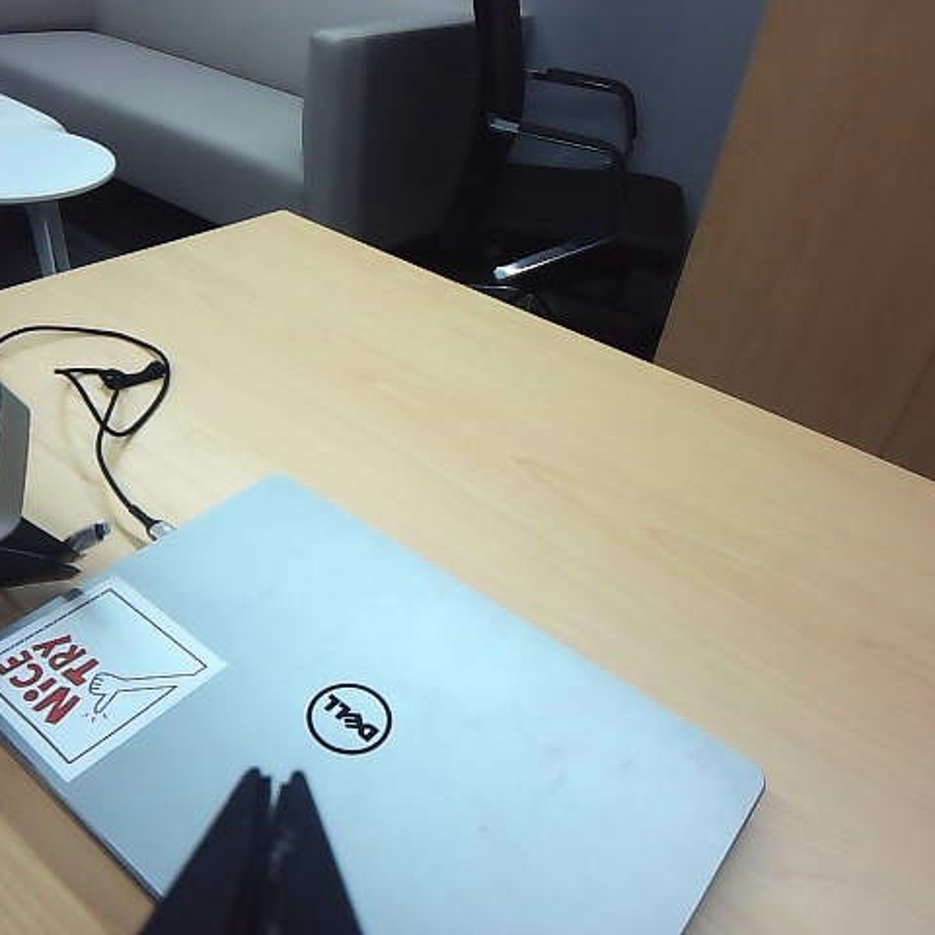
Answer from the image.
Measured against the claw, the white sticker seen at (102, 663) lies left.
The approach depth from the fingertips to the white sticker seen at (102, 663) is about 253 millimeters.
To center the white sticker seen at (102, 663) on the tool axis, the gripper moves 123 millimeters left and 226 millimeters down.
